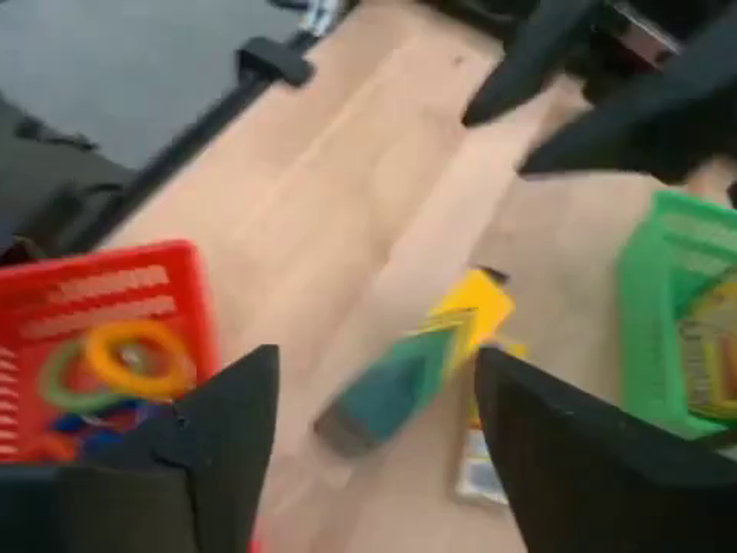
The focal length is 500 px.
Prompt: If you read the photo like a line of Hebrew text, does the green basket near [693, 238] come before or after the middle?
Response: before

Prompt: Of the left or right border of the picture, which does the green basket near [693, 238] sit nearer to?
Response: right

